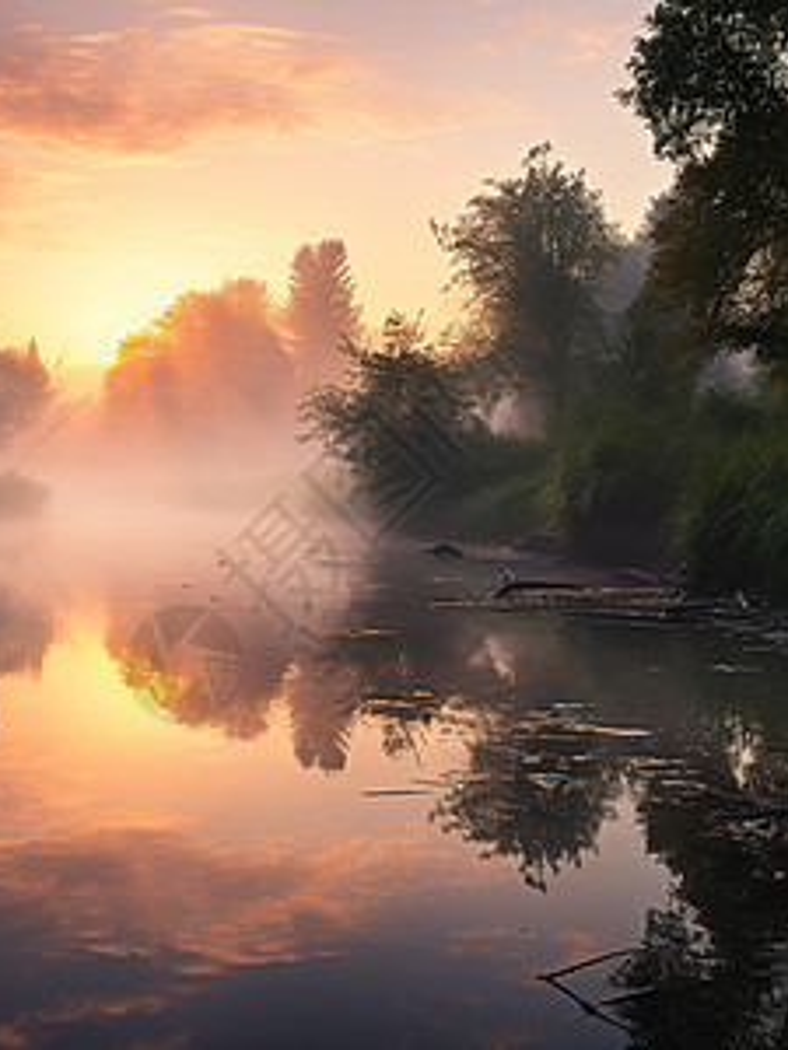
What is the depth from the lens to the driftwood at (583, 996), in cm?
393.0
